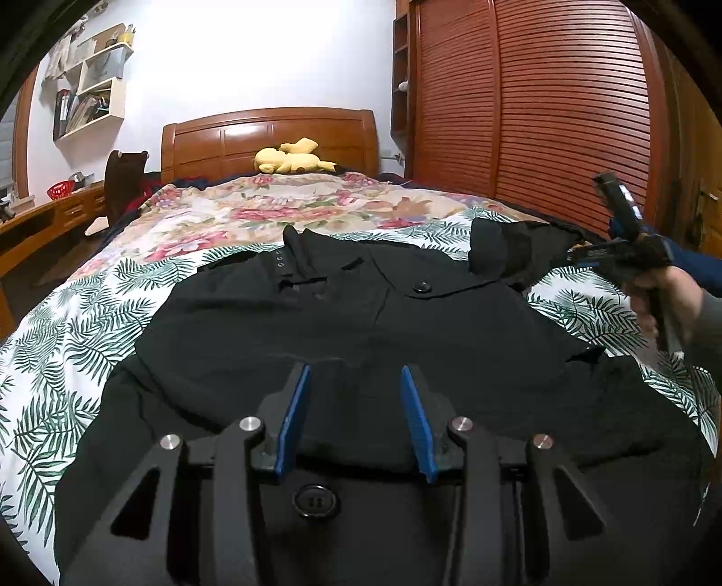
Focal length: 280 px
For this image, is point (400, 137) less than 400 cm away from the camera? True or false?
true

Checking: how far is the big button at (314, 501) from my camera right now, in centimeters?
11.5 cm

